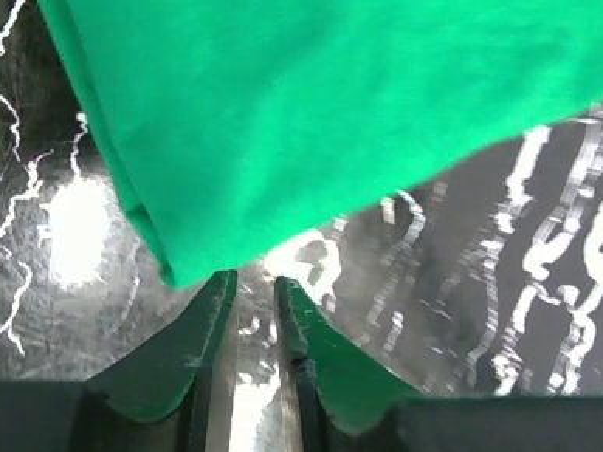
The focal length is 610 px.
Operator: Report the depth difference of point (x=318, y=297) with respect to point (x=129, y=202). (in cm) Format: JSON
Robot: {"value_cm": 6.9}
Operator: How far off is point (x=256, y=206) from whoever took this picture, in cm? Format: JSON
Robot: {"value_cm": 18.5}
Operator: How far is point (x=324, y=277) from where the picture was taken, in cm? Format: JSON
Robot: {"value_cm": 23.8}
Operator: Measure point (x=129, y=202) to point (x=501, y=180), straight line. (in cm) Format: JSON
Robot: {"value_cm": 16.1}
